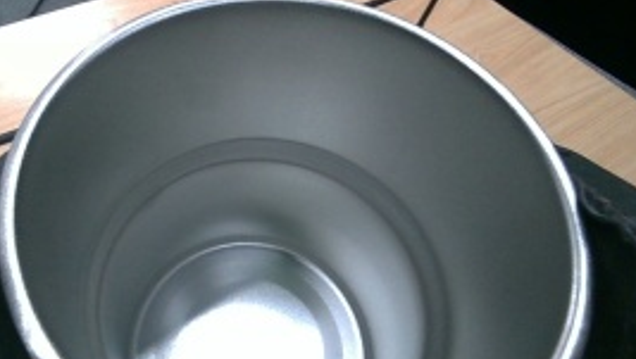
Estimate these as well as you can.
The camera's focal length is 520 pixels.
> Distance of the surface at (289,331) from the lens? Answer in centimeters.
11.7 cm.
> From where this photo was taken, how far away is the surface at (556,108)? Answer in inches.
16.8 in.
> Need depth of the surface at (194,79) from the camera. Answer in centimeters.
8.6 cm.
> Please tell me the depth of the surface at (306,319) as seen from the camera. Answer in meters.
0.119 m.
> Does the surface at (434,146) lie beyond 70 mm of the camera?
Yes.
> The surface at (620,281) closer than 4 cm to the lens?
No.
